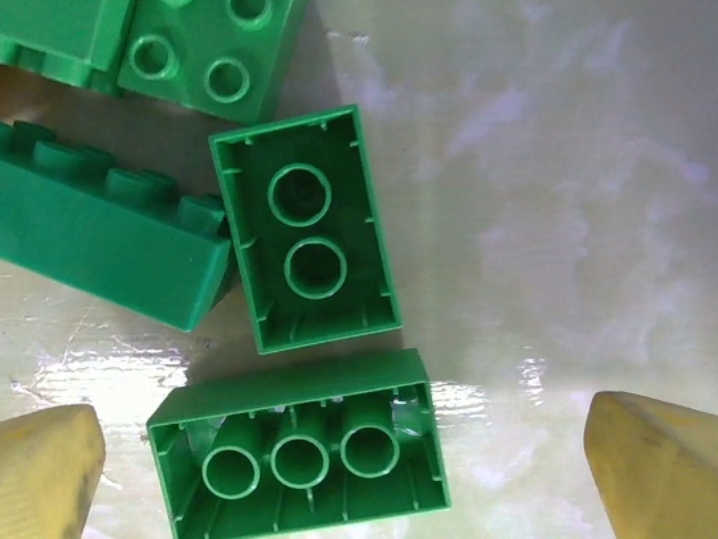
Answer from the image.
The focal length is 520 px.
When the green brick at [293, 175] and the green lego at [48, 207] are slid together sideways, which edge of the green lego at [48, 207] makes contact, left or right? Right.
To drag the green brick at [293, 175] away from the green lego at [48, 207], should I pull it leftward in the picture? No.
